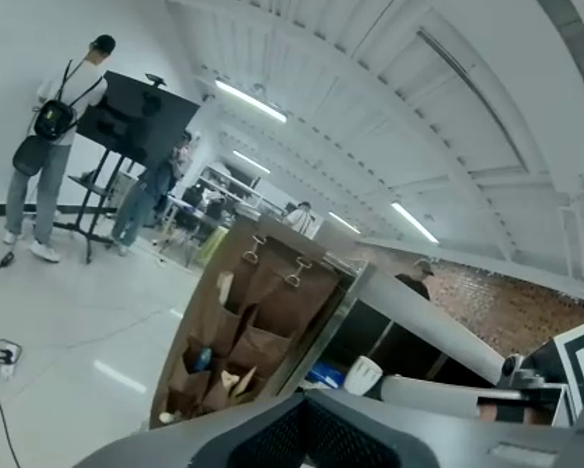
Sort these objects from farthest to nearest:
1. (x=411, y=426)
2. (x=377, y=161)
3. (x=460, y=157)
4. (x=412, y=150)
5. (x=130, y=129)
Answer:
1. (x=377, y=161)
2. (x=412, y=150)
3. (x=460, y=157)
4. (x=130, y=129)
5. (x=411, y=426)

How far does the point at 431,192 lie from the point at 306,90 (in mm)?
2178

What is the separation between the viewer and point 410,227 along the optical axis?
397.6 cm

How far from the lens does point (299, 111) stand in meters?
3.042

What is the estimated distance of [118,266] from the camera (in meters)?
1.691

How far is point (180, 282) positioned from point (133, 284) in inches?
25.12

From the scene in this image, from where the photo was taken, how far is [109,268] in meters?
1.567

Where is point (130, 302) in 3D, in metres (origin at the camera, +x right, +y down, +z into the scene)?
(-1.277, 0.485, 1.364)

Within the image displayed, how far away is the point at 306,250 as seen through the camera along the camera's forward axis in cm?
40.6

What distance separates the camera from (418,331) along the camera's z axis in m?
0.372

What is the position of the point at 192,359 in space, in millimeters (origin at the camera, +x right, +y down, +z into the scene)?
(-247, 296, 423)

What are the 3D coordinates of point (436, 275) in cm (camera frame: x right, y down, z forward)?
(263.8, 67.2, 333.9)

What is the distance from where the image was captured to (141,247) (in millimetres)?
2416

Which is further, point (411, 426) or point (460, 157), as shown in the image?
point (460, 157)

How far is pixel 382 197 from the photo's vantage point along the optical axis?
382.7 centimetres

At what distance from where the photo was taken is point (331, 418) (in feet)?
0.208

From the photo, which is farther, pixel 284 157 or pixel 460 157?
pixel 284 157

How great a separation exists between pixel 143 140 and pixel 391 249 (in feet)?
14.240

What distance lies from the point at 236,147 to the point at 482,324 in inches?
210.27

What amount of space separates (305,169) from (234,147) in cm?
156.0

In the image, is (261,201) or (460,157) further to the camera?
(261,201)

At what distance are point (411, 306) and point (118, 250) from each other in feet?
8.757

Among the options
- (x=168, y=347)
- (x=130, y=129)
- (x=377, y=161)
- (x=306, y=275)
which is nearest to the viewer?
(x=306, y=275)
